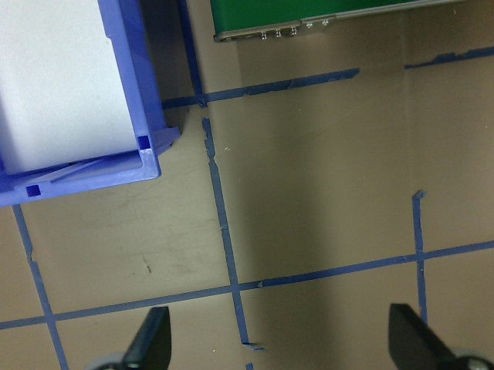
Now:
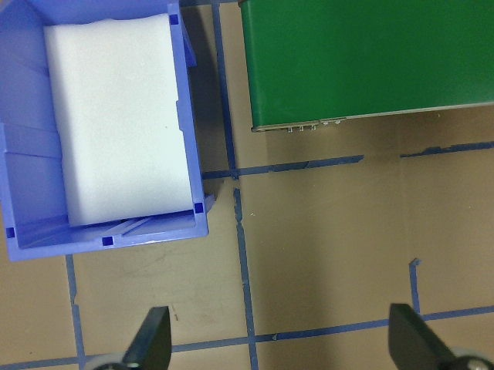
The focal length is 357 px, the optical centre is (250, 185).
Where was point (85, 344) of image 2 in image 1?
[51, 302]
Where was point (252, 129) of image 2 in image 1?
[215, 38]
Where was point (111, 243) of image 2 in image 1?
[38, 193]
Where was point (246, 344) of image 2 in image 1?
[229, 293]
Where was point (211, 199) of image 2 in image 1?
[172, 132]
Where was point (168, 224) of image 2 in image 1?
[116, 165]
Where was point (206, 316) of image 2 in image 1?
[182, 266]
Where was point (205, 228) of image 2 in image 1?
[155, 168]
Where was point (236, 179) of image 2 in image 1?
[204, 106]
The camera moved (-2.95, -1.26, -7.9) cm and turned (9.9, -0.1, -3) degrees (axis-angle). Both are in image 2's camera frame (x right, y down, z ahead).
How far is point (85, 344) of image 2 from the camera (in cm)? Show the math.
Same point in image 1: (51, 302)
Lens distortion: small
With the camera's turn undone = (51, 302) rotated by (-9.9, 0.1, 3) degrees = (29, 363)
Shift in x = 29 - 85 = -56 px
Pixels from centre = 29 - 250 = -221 px
Depth = (focal length * move right - pixels from centre * move ahead) / shift = (357 * (-2.95) - (-221) * (-7.9)) / (-56) = (-1053.15 - 1745.9) / (-56) = -2799.05 / (-56) = 50.0 cm
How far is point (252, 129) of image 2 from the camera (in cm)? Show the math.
Same point in image 1: (215, 38)
Lens distortion: small
With the camera's turn undone = (215, 38) rotated by (-9.9, 0.1, 3) degrees = (223, 104)
Shift in x = 223 - 252 = -29 px
Pixels from centre = 223 - 250 = -27 px
Depth = (focal length * move right - pixels from centre * move ahead) / shift = (357 * (-2.95) - (-27) * (-7.9)) / (-29) = (-1053.15 - 213.3) / (-29) = -1266.45 / (-29) = 43.7 cm
